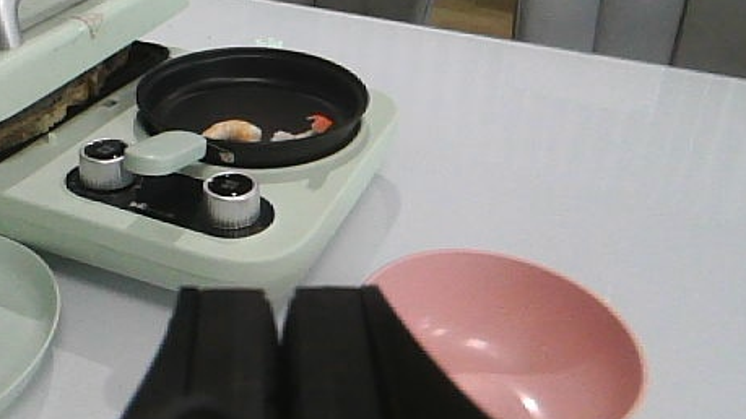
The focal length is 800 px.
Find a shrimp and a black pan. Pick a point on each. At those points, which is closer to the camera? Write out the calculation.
Shrimp: at (239, 130), depth ≈ 53.9 cm
Black pan: at (267, 86), depth ≈ 62.7 cm
Comparison: 53.9 < 62.7
Closer: shrimp
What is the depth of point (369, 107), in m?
0.589
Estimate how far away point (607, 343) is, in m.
0.388
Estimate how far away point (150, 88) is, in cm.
57.6
